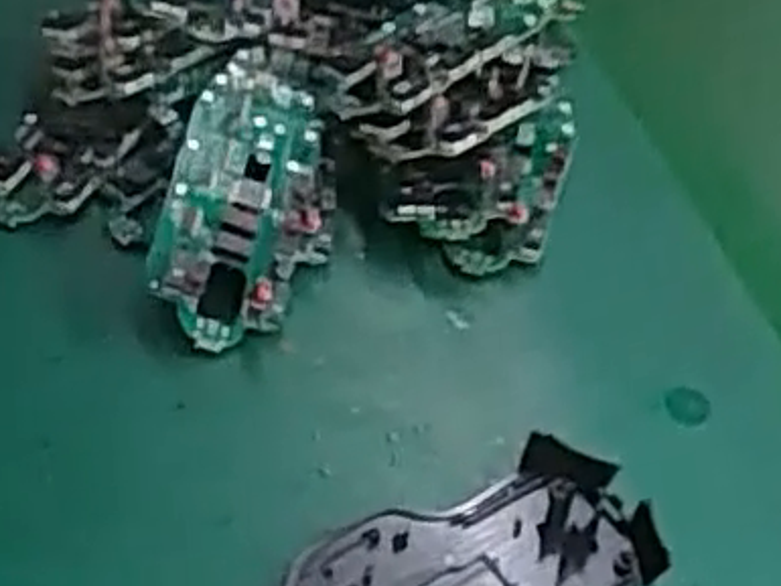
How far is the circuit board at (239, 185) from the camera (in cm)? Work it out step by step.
Edge pixels: (289, 81), (207, 355)
Actual size ~ 9.7 cm
Size in the image = sqrt((289 - 207)**2 + (355 - 81)**2) = 286 px
Focal length ~ 1320 px
Distance = focal length * actual size / size in the image = 1320 * 9.7 / 286 = 44.8 cm
